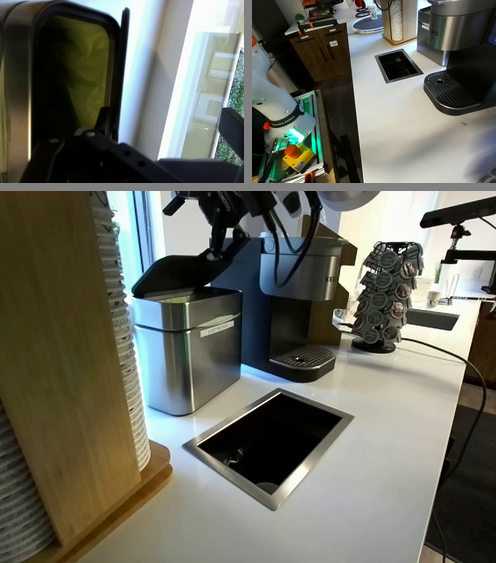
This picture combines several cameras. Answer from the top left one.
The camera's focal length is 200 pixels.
### How far back from the lens is the point at column 165, row 31?
It's roughly 77.9cm from the lens.

### How far is the point at column 191, row 175 from me, looking through this camera?
Somewhere near 8.5cm.

### What distance is the point at column 137, row 62 from the camera at?
The depth is 70.9cm.

### Of the point at column 139, row 42 and the point at column 195, row 66, is the latter farther from the camera? Return a boolean.
true

### Between the point at column 174, row 163 and the point at column 150, row 38, which is at greater depth?
That's the point at column 150, row 38.

